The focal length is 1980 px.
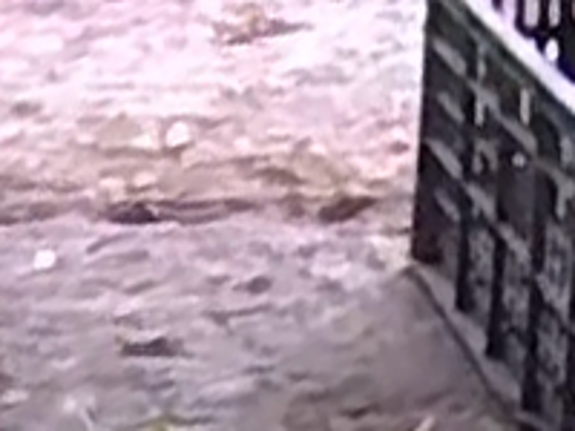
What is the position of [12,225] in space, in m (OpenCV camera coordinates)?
(-0.214, 0.008, 1.560)

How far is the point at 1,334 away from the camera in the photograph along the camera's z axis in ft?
4.40

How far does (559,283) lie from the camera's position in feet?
3.96

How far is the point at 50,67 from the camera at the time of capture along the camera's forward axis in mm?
2056

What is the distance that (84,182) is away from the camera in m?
1.68

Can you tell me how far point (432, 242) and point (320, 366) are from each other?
18.1cm

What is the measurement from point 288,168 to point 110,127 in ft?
0.65

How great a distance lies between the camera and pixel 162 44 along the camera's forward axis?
2236 millimetres

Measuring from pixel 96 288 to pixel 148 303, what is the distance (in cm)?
4.5

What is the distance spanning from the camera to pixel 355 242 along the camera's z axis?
1548 millimetres

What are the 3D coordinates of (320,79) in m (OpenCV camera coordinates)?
(0.034, -0.138, 2.009)

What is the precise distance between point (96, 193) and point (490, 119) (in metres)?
0.43

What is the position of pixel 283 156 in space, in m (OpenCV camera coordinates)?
(-0.004, -0.052, 1.758)

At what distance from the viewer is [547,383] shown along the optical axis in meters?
1.21

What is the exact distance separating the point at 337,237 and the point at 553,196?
395mm

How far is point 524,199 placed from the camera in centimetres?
123.8

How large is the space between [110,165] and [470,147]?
46.7 cm

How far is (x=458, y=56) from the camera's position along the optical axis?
136.5 cm
